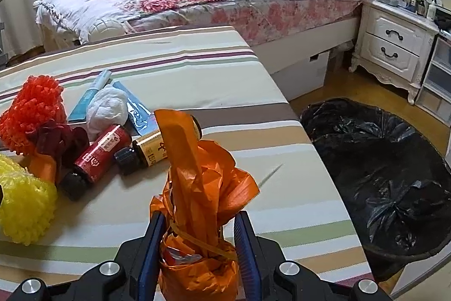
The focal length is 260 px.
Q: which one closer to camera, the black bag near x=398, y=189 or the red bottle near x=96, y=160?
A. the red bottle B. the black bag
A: A
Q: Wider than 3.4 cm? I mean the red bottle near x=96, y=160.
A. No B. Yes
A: A
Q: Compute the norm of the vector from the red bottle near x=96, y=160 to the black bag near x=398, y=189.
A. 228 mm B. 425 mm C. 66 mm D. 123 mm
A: B
